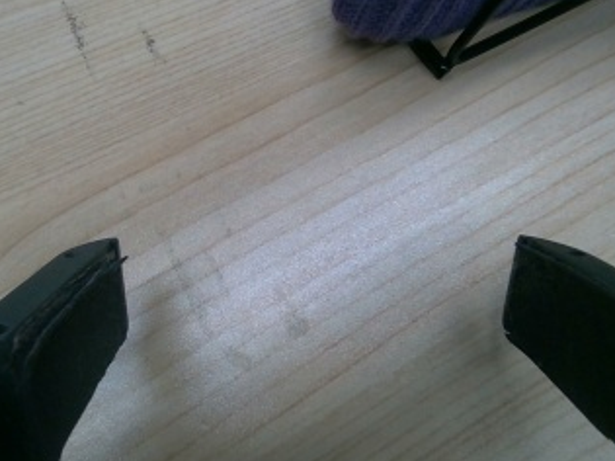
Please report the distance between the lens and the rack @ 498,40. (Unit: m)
The camera is 0.140 m from the rack @ 498,40.
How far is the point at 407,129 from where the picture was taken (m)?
Roughly 0.131 m.
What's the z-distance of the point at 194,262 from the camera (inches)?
That's 4.5 in.
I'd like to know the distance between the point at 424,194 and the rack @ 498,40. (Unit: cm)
I'd say 5.9 cm.
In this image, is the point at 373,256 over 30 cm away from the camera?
no
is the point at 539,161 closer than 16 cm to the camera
yes
